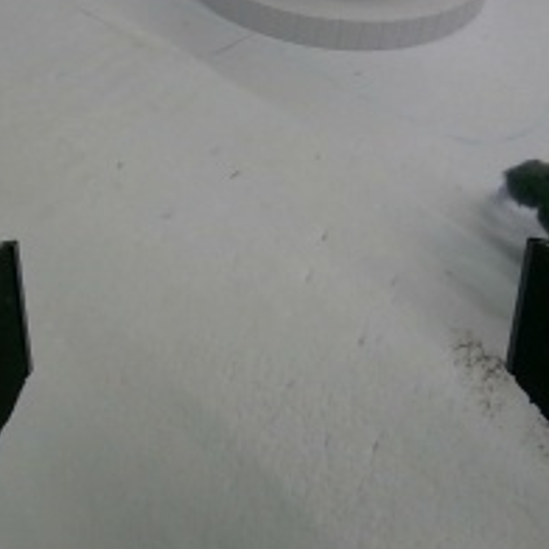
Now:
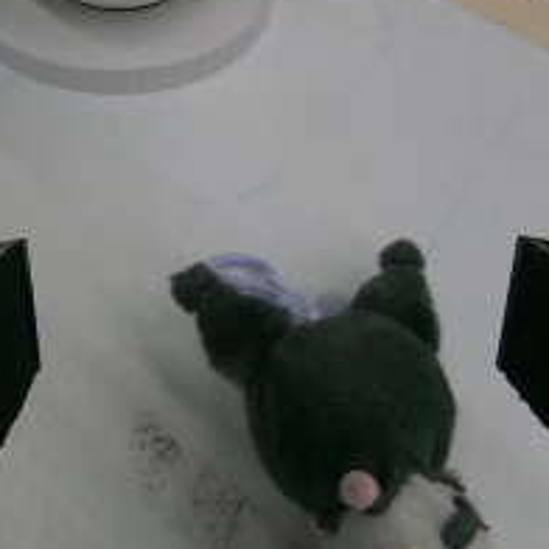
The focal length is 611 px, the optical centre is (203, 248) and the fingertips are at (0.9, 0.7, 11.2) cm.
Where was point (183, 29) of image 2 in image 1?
out of view
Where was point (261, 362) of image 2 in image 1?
out of view
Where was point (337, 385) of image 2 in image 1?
out of view
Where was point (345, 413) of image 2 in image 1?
out of view
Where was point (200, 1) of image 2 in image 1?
out of view
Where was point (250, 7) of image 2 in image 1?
out of view
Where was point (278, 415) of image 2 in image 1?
out of view
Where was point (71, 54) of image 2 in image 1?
[310, 9]
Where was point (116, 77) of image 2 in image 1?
[359, 28]
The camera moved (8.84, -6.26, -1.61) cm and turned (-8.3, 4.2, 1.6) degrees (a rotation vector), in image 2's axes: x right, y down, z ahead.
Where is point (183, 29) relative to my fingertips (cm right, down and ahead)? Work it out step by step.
Same point in image 1: out of view, so can't triangulate
Depth by eye ~ 29.8 cm
Right of the camera = (x - centre x) * depth / focal length = (183 - 203) * 29.8 / 611 = -1.0 cm
Down from the camera = (y - centre y) * depth / focal length = (29 - 248) * 29.8 / 611 = -10.7 cm
From the fingertips = (right, down, depth) - fingertips = (-1.0, -10.7, 29.8) - (0.9, 0.7, 11.2) = (-1.9, -11.4, 18.6) cm
Between the fingers? no
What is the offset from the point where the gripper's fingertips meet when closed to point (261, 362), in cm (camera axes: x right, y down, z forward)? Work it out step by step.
Same point in image 1: out of view, so can't triangulate
Depth by eye ~ 18.8 cm
Right of the camera = (x - centre x) * depth / focal length = (261 - 203) * 18.8 / 611 = 1.8 cm
Down from the camera = (y - centre y) * depth / focal length = (362 - 248) * 18.8 / 611 = 3.5 cm
From the fingertips = (right, down, depth) - fingertips = (1.8, 3.5, 18.8) - (0.9, 0.7, 11.2) = (0.9, 2.8, 7.6) cm
Between the fingers? no
